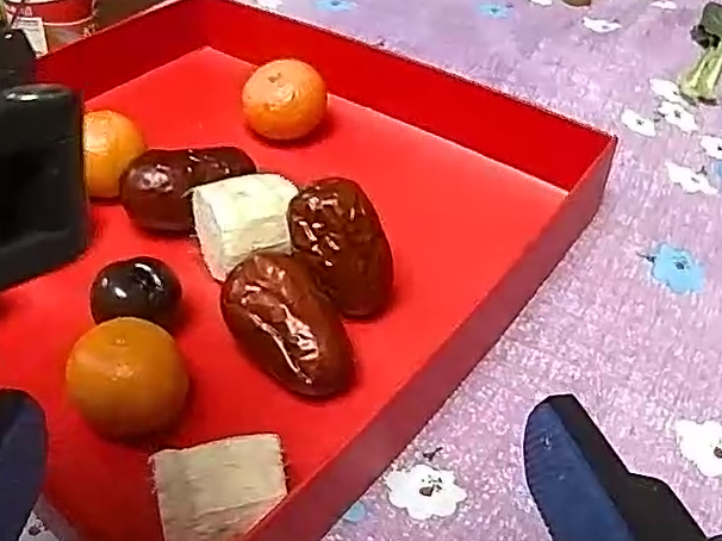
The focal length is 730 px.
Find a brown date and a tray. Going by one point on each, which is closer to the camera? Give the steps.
Brown date: at (278, 313), depth ≈ 20.6 cm
Tray: at (483, 184), depth ≈ 29.7 cm
Comparison: 20.6 < 29.7
Closer: brown date
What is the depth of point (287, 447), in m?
0.197
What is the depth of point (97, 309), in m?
0.222
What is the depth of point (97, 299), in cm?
22.1
